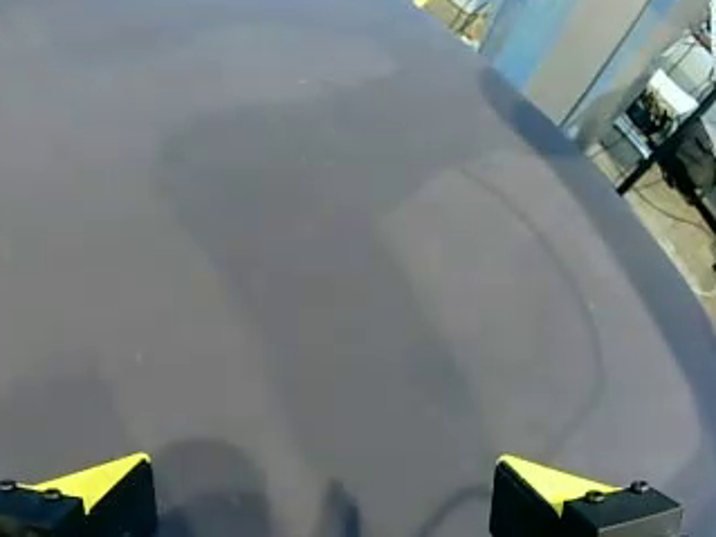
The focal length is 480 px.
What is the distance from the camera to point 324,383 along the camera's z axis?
11.01 inches

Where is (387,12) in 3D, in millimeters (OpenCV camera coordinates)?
(39, -314, 522)

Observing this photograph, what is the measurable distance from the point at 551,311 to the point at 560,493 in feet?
0.957

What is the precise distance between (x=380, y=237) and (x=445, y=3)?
93.16 inches

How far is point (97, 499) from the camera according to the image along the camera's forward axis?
0.073 metres

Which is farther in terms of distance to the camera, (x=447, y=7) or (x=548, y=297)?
(x=447, y=7)

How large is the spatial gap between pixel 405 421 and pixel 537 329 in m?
0.133

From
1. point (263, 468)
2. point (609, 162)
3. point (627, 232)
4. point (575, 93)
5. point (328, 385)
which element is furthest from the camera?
point (609, 162)

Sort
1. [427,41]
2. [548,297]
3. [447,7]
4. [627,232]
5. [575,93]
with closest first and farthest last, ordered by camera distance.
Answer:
[548,297], [627,232], [427,41], [575,93], [447,7]

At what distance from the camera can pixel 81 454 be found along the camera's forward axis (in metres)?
0.219

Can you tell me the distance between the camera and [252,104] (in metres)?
0.383

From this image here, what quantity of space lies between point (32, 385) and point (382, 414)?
21.5 cm

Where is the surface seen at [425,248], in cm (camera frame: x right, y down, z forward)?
(5.0, -1.5, 35.0)

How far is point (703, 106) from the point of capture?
0.971 meters

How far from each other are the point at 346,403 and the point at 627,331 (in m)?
0.262

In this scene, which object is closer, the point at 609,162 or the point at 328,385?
the point at 328,385

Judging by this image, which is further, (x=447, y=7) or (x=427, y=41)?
(x=447, y=7)

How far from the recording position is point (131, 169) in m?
0.320

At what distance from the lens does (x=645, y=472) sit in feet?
0.998

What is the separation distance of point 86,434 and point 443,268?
0.264 metres

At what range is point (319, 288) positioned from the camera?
1.019ft

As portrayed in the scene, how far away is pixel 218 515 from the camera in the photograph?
22.5cm

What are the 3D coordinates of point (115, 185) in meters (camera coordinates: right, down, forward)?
(-0.175, -0.062, 0.310)
